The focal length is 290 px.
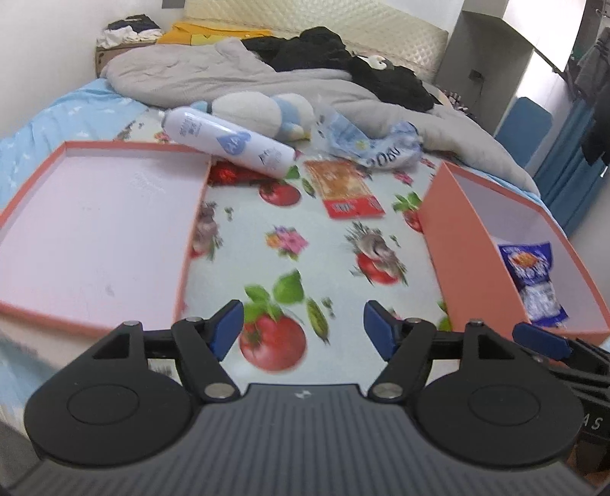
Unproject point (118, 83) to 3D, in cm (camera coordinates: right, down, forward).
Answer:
(-55.5, -46.2, 61.8)

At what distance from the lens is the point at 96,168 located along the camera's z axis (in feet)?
1.260

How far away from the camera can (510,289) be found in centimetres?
23.9

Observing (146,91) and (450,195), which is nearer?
(450,195)

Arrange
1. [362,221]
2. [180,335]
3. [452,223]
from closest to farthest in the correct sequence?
[180,335]
[452,223]
[362,221]

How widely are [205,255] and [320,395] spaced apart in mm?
299

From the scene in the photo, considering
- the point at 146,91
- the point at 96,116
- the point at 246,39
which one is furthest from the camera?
the point at 246,39

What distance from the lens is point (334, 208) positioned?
454mm

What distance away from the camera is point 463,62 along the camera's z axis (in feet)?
5.270

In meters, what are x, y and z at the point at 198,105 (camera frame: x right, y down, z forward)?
(-0.191, -0.237, 0.443)

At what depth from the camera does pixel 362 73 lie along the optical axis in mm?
823

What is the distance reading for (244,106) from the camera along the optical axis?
43.9 cm

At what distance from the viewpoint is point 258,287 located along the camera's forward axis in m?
0.315

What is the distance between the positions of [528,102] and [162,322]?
84.33 inches

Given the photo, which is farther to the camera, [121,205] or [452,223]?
[452,223]

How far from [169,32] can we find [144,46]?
170mm

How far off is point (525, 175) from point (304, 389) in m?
1.139

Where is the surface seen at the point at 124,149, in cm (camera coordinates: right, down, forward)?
(-32.4, -16.0, 41.8)

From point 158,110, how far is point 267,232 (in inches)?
19.09

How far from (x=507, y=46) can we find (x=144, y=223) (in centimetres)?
236.7

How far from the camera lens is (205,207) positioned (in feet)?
1.277

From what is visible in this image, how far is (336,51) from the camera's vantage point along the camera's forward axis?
33.43 inches

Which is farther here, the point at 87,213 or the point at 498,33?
the point at 498,33
